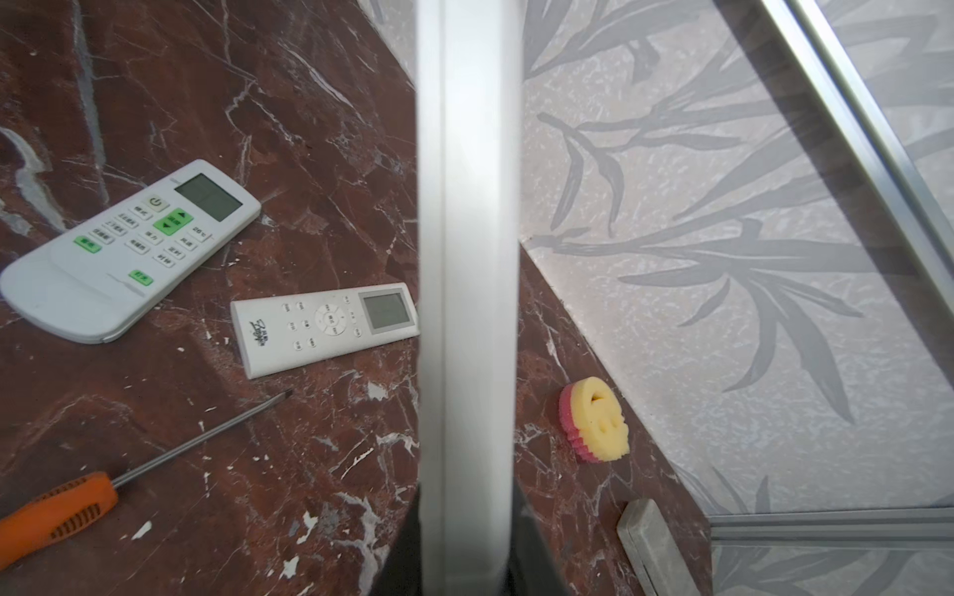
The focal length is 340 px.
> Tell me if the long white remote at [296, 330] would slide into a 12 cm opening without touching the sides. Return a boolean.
True
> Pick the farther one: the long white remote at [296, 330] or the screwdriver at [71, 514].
The long white remote.
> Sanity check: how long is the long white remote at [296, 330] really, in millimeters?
Roughly 151 mm.
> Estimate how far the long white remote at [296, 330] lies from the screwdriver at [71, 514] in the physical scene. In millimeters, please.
Roughly 138 mm.
